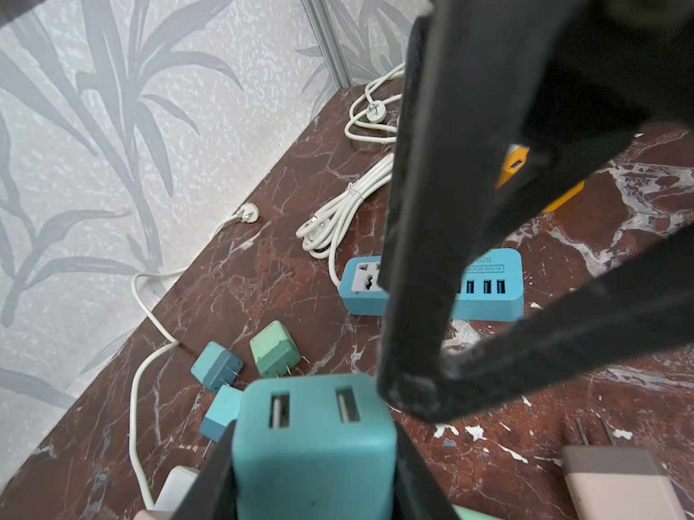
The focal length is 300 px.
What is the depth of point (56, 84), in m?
0.404
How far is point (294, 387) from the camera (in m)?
0.087
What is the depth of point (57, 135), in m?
0.414
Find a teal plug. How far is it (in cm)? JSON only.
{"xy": [312, 446], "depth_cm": 7.0}
